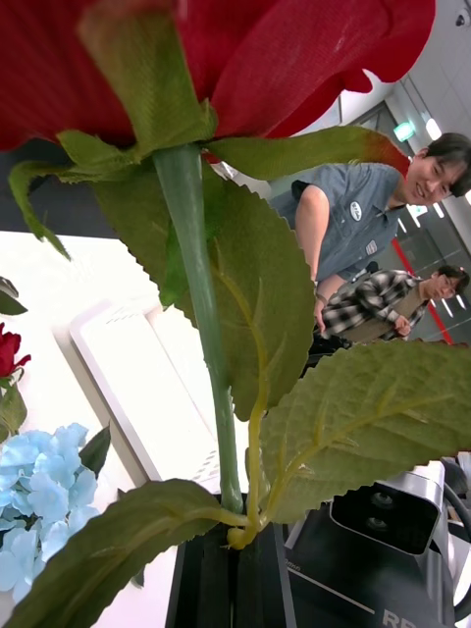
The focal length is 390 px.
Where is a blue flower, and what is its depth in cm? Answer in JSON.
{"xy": [46, 497], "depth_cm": 36.9}
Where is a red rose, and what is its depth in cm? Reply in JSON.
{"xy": [14, 340], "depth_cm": 46.8}
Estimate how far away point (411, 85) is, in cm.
431.8
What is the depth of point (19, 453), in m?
0.40
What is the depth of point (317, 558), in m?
0.19
